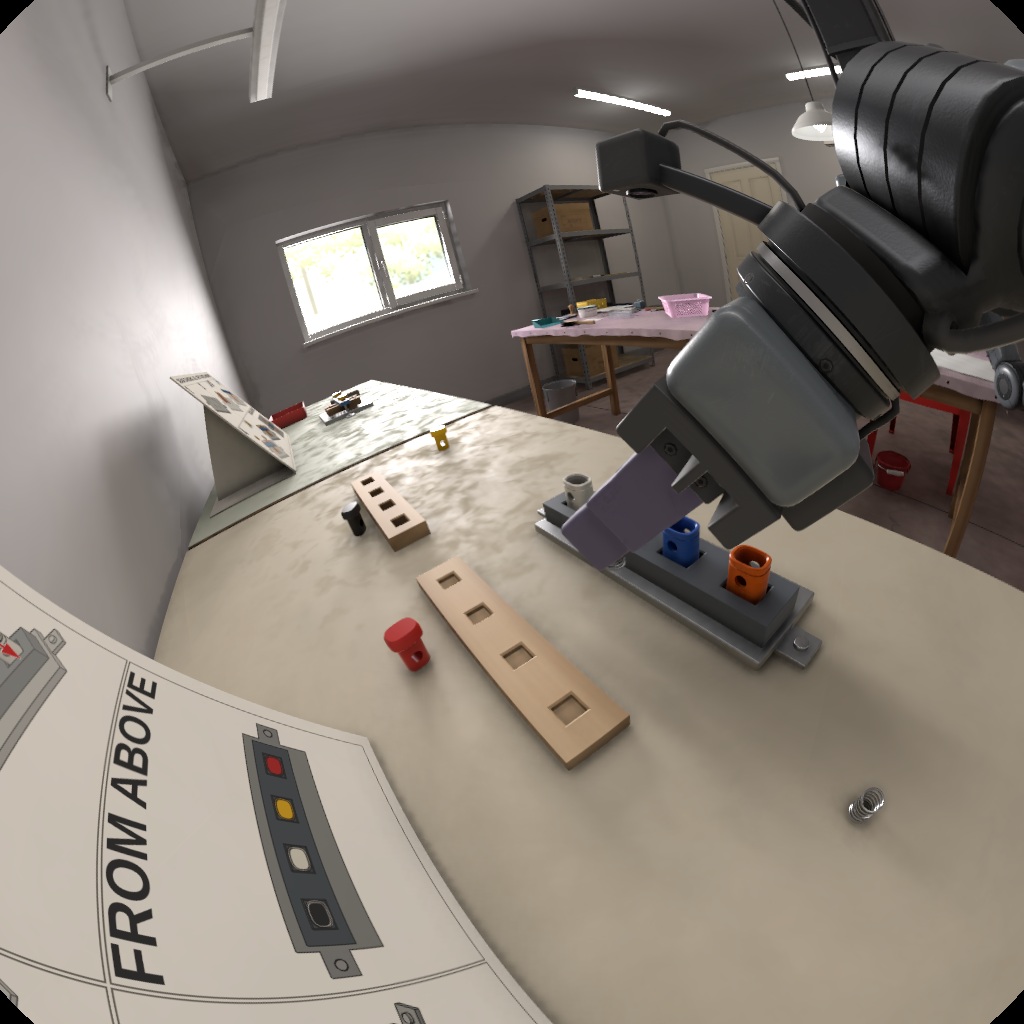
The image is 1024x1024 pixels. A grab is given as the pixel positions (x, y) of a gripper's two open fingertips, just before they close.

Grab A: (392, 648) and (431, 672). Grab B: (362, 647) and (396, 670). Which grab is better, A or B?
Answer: A

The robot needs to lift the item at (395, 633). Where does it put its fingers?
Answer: [[386, 672], [445, 641]]

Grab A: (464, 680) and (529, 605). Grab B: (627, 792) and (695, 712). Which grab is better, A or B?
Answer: A

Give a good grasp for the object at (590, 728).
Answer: [[457, 666], [538, 617]]

